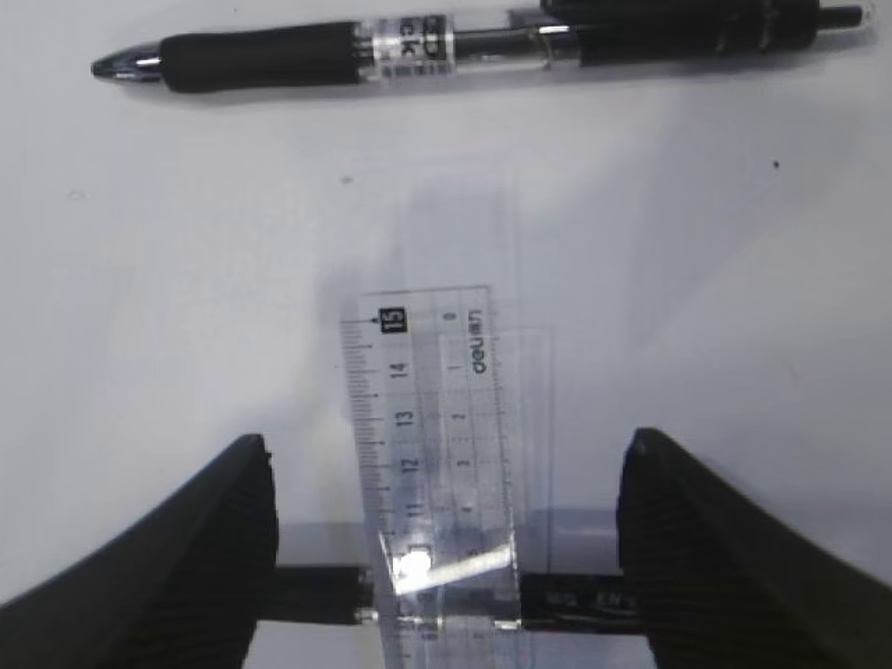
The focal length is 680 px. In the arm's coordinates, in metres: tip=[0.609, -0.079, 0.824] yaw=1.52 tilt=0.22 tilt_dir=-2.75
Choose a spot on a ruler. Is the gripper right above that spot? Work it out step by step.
Ruler: at (425, 389)
Where the gripper would land: (445, 428)
Gap right in the picture ≈ -0.003 m
Gap up in the picture ≈ 0.008 m
Picture right, in the arm's axes = (cos(yaw), sin(yaw)) = (cos(1.52), sin(1.52)) = (0.051, 0.999)
Picture up, in the arm's axes = (-sin(yaw), cos(yaw)) = (-0.999, 0.051)
Move = gap right · picture right + gap up · picture up = -0.003 · (0.051, 0.999) + 0.008 · (-0.999, 0.051) = (-0.008, -0.003) m
Target = tip + move = (0.609, -0.079) + (-0.008, -0.003) = (0.601, -0.082) m
Distance to move = √((-0.008)² + (-0.003)²) = 0.009 m
Lined up (within 0.02 m)? 0.009 < 0.02, so yes
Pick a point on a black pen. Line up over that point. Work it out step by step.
Black pen: at (574, 34)
Where the gripper would land: (445, 428)
Gap right in the picture ≈ 0.023 m
Gap up in the picture ≈ 0.073 m
Picture right, in the arm's axes = (cos(yaw), sin(yaw)) = (cos(1.52), sin(1.52)) = (0.051, 0.999)
Picture up, in the arm's axes = (-sin(yaw), cos(yaw)) = (-0.999, 0.051)
Move = gap right · picture right + gap up · picture up = 0.023 · (0.051, 0.999) + 0.073 · (-0.999, 0.051) = (-0.072, 0.027) m
Target = tip + move = (0.609, -0.079) + (-0.072, 0.027) = (0.537, -0.052) m
Distance to move = √((-0.072)² + 0.027²) = 0.077 m
Lined up already (within 0.02 m)? 0.077 ≥ 0.02, so no
